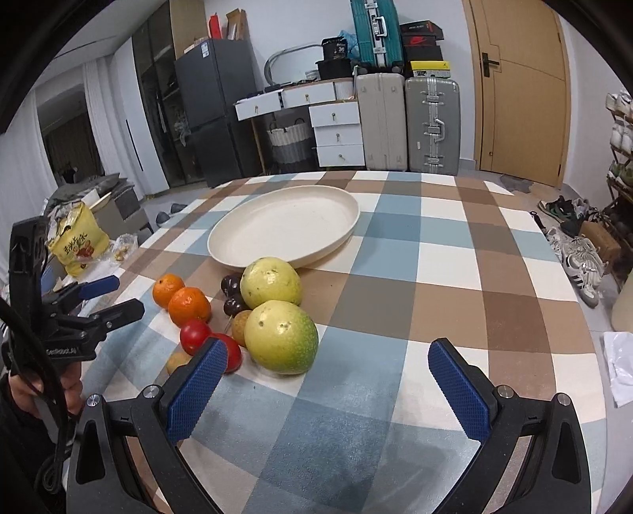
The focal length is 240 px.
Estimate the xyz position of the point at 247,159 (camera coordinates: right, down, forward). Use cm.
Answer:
(-74.1, -103.1, 193.7)

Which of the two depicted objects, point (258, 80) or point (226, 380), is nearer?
point (226, 380)

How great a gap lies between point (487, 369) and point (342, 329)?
117mm

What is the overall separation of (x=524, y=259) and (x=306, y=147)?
186.9 centimetres

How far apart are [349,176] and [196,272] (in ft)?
1.068

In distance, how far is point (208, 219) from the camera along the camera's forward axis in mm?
404

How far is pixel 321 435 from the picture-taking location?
0.414ft

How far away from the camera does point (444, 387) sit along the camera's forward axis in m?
0.086

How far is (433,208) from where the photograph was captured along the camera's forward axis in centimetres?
31.6

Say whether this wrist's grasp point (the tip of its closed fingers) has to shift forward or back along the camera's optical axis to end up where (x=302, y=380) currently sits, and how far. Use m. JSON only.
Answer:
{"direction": "forward", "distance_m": 0.029}

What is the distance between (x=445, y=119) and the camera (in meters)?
1.160

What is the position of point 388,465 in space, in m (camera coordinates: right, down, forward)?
(0.035, 0.111, 0.105)

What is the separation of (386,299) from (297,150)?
1839mm

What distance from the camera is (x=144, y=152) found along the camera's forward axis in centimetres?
222.3

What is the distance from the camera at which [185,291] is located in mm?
188

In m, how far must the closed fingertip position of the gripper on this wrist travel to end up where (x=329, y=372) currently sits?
0.046

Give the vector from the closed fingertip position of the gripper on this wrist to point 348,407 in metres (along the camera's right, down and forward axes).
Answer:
(0.011, 0.049, 0.010)

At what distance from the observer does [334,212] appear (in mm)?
327

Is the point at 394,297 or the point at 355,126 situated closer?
the point at 394,297

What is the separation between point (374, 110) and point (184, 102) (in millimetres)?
1796

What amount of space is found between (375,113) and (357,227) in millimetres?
1448

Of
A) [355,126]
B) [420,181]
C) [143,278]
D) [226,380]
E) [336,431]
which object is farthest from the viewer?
[355,126]

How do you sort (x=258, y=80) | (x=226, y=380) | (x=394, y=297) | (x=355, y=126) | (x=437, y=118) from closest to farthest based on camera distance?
(x=226, y=380) → (x=394, y=297) → (x=437, y=118) → (x=355, y=126) → (x=258, y=80)

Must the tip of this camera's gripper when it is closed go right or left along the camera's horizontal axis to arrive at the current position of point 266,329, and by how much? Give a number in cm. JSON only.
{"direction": "left", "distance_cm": 3.8}

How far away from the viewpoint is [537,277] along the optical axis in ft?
0.615

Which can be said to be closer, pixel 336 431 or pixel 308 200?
pixel 336 431

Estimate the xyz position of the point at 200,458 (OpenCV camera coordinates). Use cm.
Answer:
(-8.9, 12.8, 11.3)
